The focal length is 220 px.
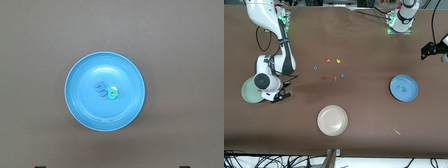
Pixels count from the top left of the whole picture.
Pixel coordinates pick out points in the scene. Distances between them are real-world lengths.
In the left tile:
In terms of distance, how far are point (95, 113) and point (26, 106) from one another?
0.180 m

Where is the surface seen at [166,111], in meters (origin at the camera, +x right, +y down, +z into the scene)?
(0.143, 0.071, 0.574)

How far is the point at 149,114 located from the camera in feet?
1.893

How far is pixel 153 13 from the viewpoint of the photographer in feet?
1.826

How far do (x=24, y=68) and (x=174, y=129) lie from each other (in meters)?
0.417

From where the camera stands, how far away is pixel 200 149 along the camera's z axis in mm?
578

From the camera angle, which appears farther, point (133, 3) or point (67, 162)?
point (67, 162)

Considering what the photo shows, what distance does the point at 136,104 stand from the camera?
1.839 ft

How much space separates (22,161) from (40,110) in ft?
0.484

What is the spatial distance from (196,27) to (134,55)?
0.171m

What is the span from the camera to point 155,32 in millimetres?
560

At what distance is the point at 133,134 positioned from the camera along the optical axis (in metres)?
0.583

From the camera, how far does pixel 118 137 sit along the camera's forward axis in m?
0.585

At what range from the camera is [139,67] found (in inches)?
22.39

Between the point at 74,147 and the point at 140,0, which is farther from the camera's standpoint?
the point at 74,147

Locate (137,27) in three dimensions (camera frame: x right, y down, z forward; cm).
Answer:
(6.5, -14.1, 56.1)

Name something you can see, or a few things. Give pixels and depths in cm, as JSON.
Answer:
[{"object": "blue plate", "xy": [105, 91], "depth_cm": 56.9}]
